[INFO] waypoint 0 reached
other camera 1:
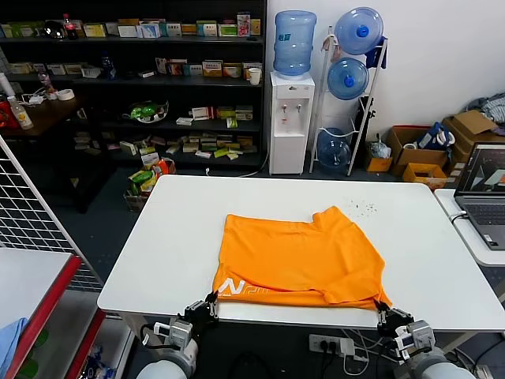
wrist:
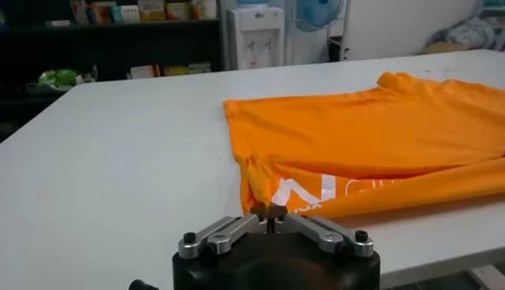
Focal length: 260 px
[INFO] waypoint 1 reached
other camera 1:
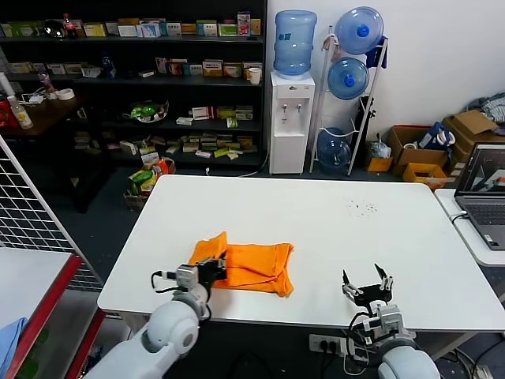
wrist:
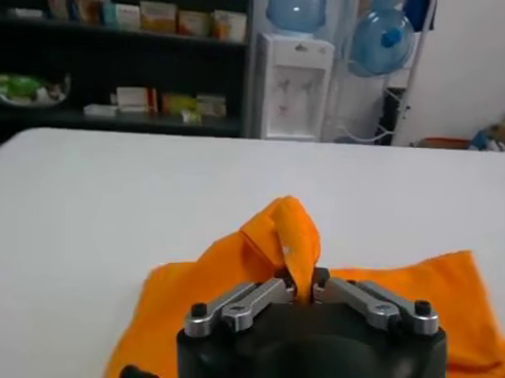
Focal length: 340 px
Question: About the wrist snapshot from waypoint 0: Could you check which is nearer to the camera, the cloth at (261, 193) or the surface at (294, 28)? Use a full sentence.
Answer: Depth-wise, of the cloth at (261, 193) and the surface at (294, 28), the nearer is the cloth at (261, 193).

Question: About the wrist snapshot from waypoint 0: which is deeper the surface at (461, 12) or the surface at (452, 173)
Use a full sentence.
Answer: Between the surface at (461, 12) and the surface at (452, 173), the object deeper in the scene is the surface at (461, 12).

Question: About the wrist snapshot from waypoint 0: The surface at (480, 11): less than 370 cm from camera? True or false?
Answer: true

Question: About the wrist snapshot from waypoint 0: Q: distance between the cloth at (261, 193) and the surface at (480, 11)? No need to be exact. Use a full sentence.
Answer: The actual distance between the cloth at (261, 193) and the surface at (480, 11) is close to 287 cm.

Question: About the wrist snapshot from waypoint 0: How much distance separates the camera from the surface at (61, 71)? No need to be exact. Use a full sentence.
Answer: The camera is separated from the surface at (61, 71) by 151 cm.

